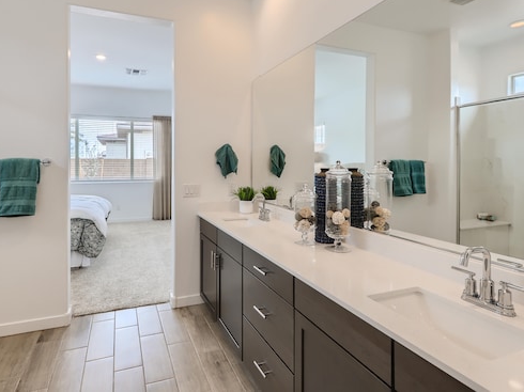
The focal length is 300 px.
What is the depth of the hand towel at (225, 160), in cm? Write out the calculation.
Endpoints: (221, 146), (235, 173)
Real span ≈ 29.0 cm
Span in pixels = √((235 - 221)² + (173 - 146)²) = 30 px
Distance from the camera = focal length · real span / span in pixels = 300 · 29.0 / 30 = 290.0 cm
